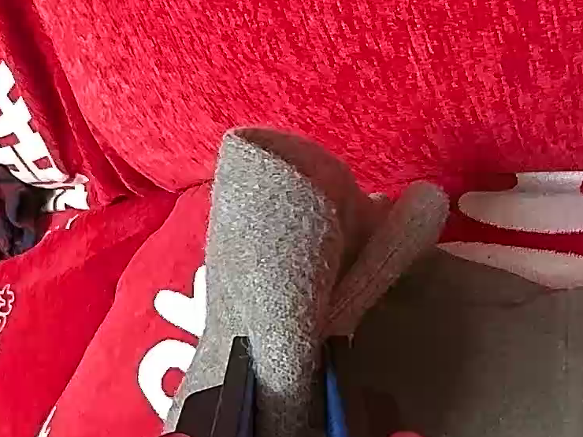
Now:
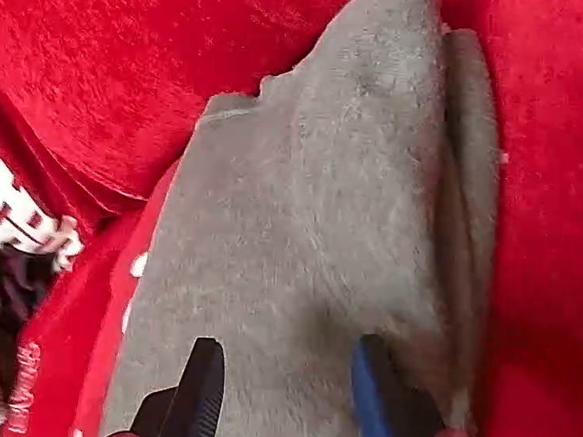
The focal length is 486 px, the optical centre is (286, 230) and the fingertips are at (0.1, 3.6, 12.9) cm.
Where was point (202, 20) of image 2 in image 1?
[362, 127]
